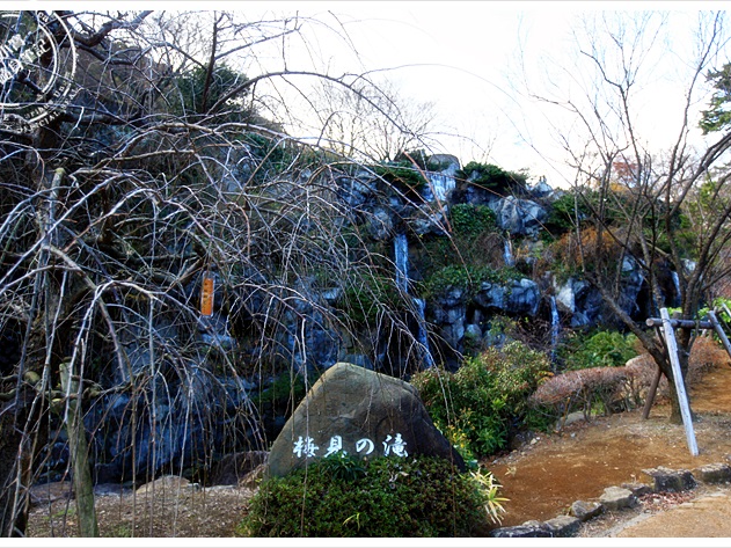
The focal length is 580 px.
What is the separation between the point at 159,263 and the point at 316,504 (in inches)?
69.1

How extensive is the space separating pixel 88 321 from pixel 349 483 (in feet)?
8.54

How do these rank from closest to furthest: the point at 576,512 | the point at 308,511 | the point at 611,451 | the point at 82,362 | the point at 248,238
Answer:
the point at 82,362
the point at 248,238
the point at 308,511
the point at 576,512
the point at 611,451

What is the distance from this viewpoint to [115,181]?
2.33 m

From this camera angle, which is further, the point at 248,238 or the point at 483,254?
the point at 483,254

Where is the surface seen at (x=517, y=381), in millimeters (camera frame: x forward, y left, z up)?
(7405, -1940, -1378)

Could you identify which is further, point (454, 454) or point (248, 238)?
point (454, 454)

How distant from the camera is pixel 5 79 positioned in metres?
2.24

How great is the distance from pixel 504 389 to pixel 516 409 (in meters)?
0.30

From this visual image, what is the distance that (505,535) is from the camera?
3899 millimetres

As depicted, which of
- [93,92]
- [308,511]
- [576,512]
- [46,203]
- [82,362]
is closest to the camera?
[82,362]

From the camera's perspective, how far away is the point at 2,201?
2.82m

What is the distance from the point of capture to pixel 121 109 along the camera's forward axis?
3.20m

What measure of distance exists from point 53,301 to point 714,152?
21.5ft

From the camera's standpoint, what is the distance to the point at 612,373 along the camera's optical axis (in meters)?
7.53

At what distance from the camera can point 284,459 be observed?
13.4 feet

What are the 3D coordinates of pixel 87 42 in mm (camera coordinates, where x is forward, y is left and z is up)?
(2889, 1395, 1162)

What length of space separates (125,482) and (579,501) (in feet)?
16.0

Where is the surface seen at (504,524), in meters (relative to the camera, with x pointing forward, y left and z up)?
(4.41, -1.06, -1.90)

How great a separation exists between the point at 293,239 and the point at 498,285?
33.8 feet

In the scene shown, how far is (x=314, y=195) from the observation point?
2.25 metres

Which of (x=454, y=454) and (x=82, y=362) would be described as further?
(x=454, y=454)

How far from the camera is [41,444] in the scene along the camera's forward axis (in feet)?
9.36
